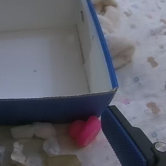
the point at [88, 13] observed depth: 297mm
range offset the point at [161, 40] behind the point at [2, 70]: 122mm
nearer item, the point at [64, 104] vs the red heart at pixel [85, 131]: The point at [64, 104]
